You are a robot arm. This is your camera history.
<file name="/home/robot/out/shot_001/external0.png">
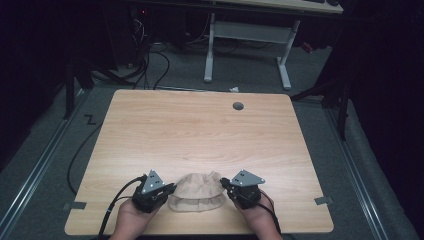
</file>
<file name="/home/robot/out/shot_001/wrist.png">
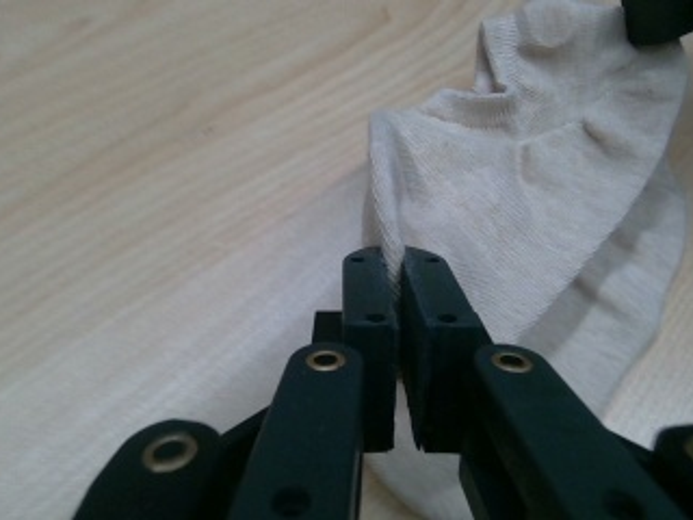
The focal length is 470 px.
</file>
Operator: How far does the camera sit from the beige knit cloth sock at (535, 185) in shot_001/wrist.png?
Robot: approximately 16.8 centimeters
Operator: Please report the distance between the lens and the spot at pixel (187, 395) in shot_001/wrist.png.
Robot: approximately 14.4 centimeters
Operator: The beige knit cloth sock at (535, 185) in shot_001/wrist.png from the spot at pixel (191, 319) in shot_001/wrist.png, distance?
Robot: approximately 12.9 centimeters
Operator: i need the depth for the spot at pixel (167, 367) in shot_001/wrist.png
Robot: approximately 14.9 centimeters
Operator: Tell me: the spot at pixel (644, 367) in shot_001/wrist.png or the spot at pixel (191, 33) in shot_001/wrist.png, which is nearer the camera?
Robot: the spot at pixel (644, 367) in shot_001/wrist.png
